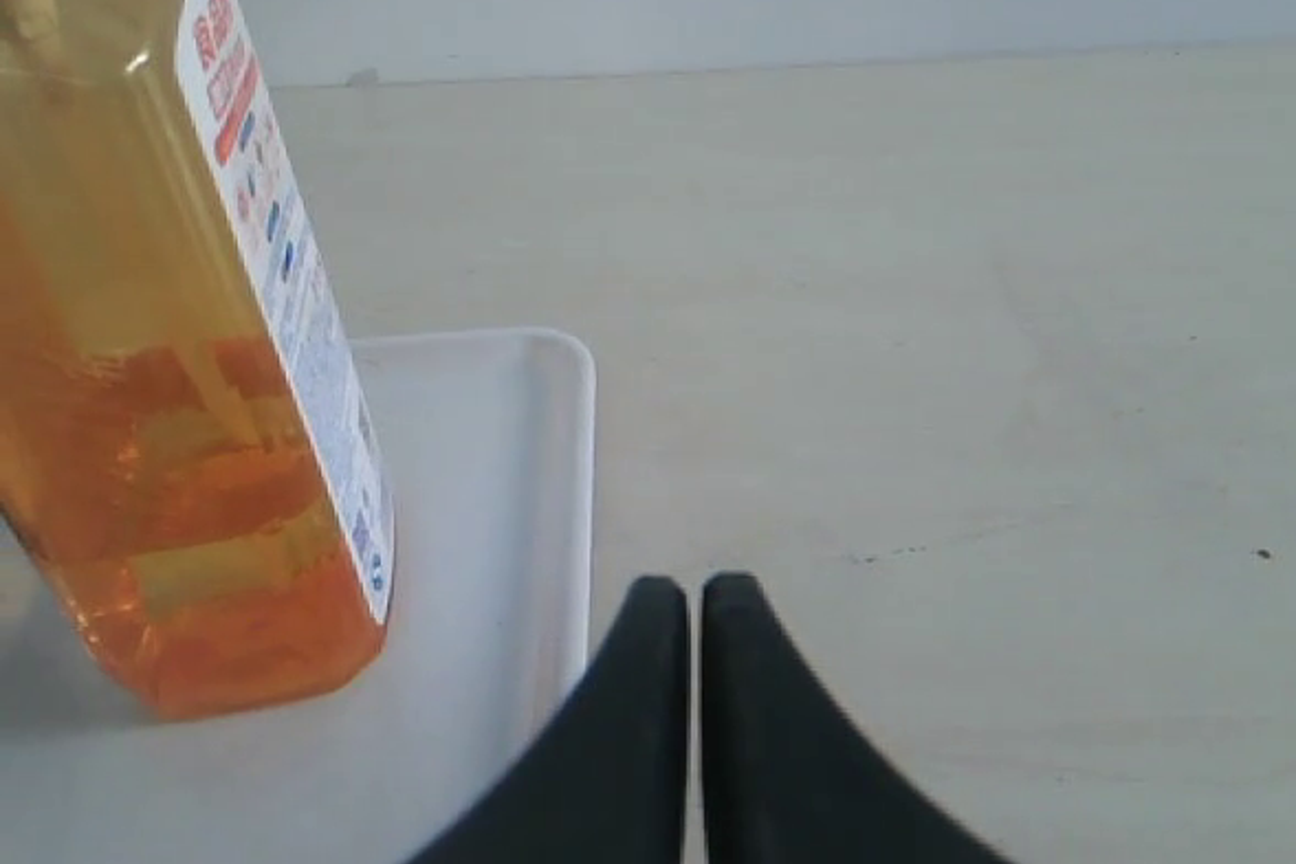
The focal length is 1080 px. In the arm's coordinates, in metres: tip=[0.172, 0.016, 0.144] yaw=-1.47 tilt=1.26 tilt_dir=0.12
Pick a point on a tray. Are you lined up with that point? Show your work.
Tray: at (247, 823)
Spot straight below the gripper: below the image
Gap right in the image ≈ -0.125 m
Gap up in the image ≈ 0.076 m
Image right, in the arm's axes = (cos(yaw), sin(yaw)) = (cos(-1.47), sin(-1.47)) = (0.101, -0.995)
Image up, in the arm's axes = (-sin(yaw), cos(yaw)) = (0.995, 0.101)
Move = gap right × image right + gap up × image up = -0.125 × (0.101, -0.995) + 0.076 × (0.995, 0.101) = (0.063, 0.132) m
New position = tip + move = (0.172, 0.016) + (0.063, 0.132) = (0.235, 0.148) m
Length of the move = √(0.063² + 0.132²) = 0.146 m
Lined up (within 0.02 m)? 0.146 ≥ 0.02, so no
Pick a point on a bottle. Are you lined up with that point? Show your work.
Bottle: at (199, 500)
Spot straight below the gripper: below the image
Gap right in the image ≈ -0.122 m
Gap up in the image ≈ 0.111 m
Image right, in the arm's axes = (cos(yaw), sin(yaw)) = (cos(-1.47), sin(-1.47)) = (0.101, -0.995)
Image up, in the arm's axes = (-sin(yaw), cos(yaw)) = (0.995, 0.101)
Move = gap right × image right + gap up × image up = -0.122 × (0.101, -0.995) + 0.111 × (0.995, 0.101) = (0.098, 0.133) m
New position = tip + move = (0.172, 0.016) + (0.098, 0.133) = (0.270, 0.149) m
Length of the move = √(0.098² + 0.133²) = 0.165 m
Lined up (within 0.02 m)? 0.165 ≥ 0.02, so no
